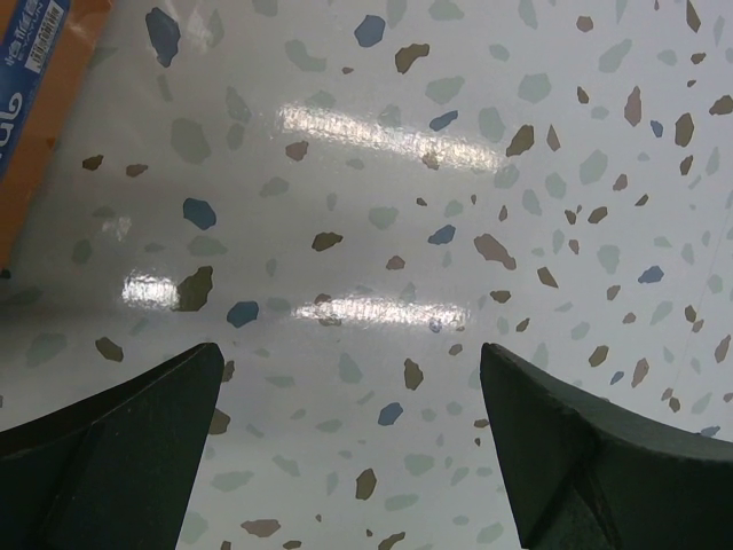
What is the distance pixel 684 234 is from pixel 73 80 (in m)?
0.329

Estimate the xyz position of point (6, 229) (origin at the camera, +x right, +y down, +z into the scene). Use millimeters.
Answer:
(-130, -17, 156)

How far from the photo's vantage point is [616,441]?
0.070 metres

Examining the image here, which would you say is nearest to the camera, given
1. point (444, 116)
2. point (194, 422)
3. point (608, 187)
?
point (194, 422)

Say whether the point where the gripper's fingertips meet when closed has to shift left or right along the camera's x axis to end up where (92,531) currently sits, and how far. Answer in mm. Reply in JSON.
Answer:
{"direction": "left", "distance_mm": 42}

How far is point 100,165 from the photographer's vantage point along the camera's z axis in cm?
18.6

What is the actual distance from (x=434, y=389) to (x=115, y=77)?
21.5 cm

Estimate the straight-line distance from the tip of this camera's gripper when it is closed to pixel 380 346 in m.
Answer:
0.094

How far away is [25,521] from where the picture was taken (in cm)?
6.4

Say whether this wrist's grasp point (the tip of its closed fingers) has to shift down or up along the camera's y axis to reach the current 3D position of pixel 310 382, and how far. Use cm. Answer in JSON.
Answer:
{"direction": "down", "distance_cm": 3.0}

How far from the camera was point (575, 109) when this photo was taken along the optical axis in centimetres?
23.9

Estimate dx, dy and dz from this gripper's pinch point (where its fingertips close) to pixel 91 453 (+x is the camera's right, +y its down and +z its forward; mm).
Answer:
(-42, 6, -70)

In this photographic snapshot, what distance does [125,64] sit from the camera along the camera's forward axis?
0.593 feet

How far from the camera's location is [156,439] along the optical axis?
0.102 metres

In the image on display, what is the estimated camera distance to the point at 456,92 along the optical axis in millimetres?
220

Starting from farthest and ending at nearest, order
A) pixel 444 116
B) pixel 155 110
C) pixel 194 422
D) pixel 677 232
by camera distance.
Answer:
pixel 677 232
pixel 444 116
pixel 155 110
pixel 194 422

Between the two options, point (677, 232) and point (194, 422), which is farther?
point (677, 232)

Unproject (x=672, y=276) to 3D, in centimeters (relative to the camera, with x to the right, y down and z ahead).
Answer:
(19.2, -0.1, 28.4)

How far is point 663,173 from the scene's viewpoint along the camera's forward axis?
0.264 m

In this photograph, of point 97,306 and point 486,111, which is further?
point 486,111

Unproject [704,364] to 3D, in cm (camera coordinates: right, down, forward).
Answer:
(23.3, 6.1, 31.1)

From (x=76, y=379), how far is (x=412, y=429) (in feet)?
0.567

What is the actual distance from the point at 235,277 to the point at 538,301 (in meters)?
0.170

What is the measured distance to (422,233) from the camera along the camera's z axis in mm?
232

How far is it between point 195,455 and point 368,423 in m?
0.136

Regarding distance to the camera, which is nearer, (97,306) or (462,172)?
(97,306)

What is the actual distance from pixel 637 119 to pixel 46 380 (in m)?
0.332
